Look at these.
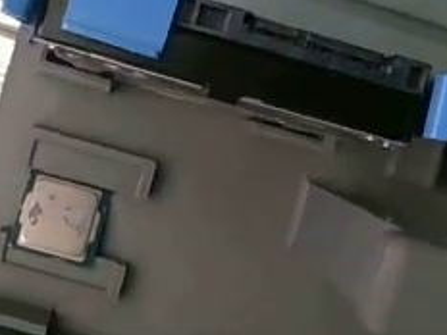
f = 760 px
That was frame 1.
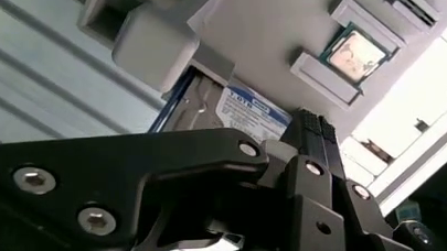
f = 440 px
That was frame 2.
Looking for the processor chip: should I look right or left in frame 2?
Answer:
right
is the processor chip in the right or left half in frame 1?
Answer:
left
